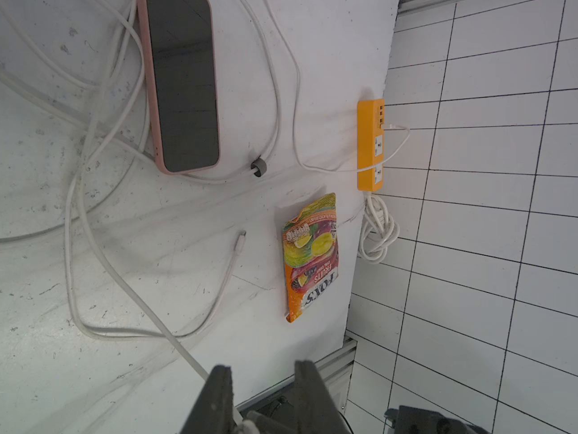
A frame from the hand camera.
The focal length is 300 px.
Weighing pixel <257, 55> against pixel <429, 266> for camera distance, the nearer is pixel <257, 55>.
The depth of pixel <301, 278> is 45.2 centimeters.
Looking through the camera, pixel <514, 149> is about 57.3 centimeters away.
